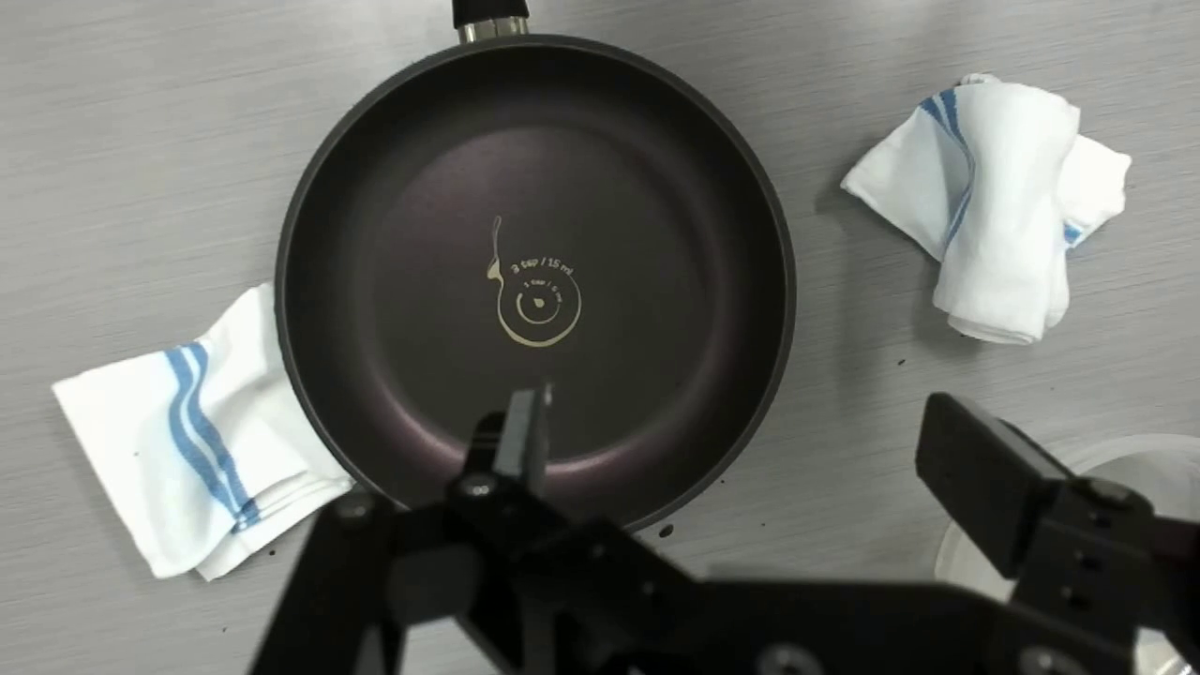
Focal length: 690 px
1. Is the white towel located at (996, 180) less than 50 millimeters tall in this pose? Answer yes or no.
no
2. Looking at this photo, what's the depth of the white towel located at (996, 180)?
413 millimeters
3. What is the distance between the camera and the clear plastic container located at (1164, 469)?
496 millimeters
